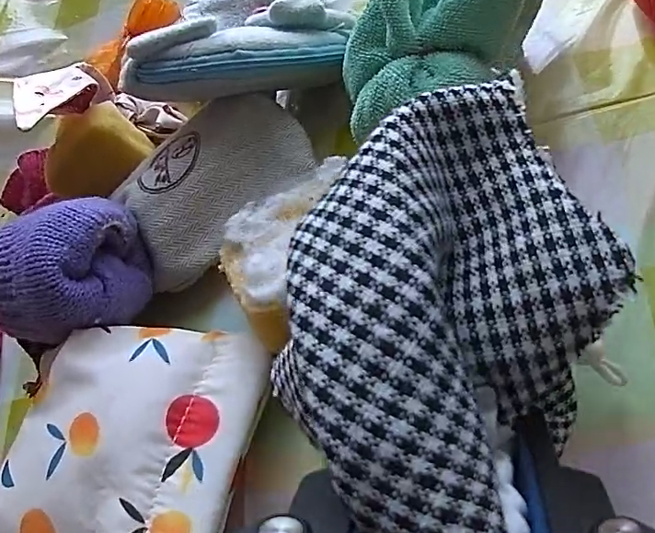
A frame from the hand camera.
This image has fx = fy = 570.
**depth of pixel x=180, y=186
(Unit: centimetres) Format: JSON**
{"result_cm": 23.7}

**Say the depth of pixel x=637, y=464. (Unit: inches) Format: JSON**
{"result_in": 5.1}

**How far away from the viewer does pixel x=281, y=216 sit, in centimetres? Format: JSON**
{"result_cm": 19.7}

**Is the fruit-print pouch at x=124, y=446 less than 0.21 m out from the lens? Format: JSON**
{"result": true}

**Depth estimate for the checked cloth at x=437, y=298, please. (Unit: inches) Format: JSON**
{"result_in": 3.5}

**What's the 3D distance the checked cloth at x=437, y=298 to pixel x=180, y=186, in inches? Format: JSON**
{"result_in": 6.9}

